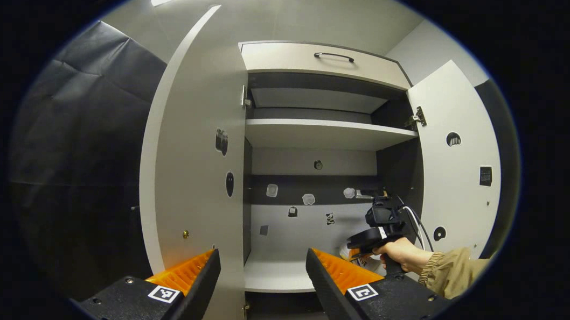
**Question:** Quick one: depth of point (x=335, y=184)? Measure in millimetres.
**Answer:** The depth is 526 mm.

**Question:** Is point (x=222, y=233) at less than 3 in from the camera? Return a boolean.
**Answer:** False

